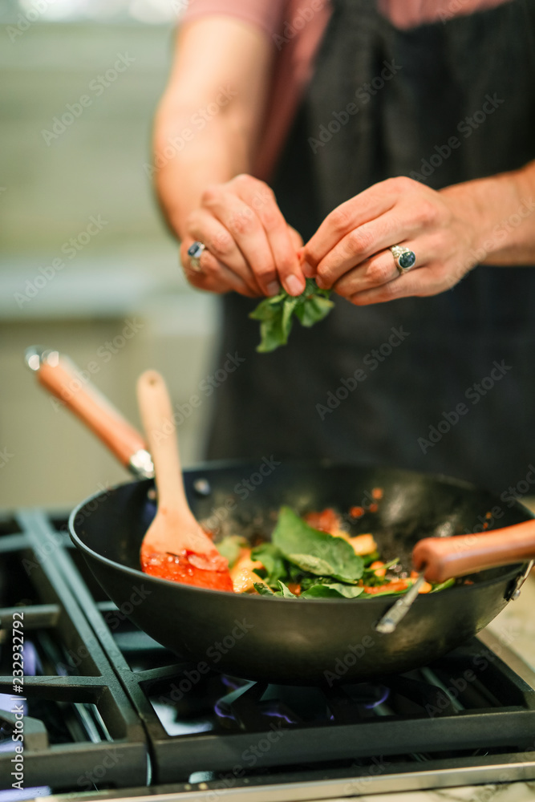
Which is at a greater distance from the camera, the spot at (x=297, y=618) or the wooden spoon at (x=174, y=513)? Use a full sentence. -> Of the spot at (x=297, y=618) and the wooden spoon at (x=174, y=513), the more remote from the camera is the wooden spoon at (x=174, y=513).
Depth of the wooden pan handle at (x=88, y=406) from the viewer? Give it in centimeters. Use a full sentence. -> The z-distance from the camera to the wooden pan handle at (x=88, y=406) is 93.6cm.
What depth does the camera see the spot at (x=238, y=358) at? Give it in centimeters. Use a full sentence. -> The z-distance from the camera to the spot at (x=238, y=358) is 124.4cm.
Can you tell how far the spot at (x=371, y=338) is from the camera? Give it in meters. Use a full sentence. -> The range from the camera to the spot at (x=371, y=338) is 1.161m.
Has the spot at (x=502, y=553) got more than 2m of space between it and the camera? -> No
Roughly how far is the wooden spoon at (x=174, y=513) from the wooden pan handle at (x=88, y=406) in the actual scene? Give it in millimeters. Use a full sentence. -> The Euclidean distance from the wooden spoon at (x=174, y=513) to the wooden pan handle at (x=88, y=406) measures 155mm.
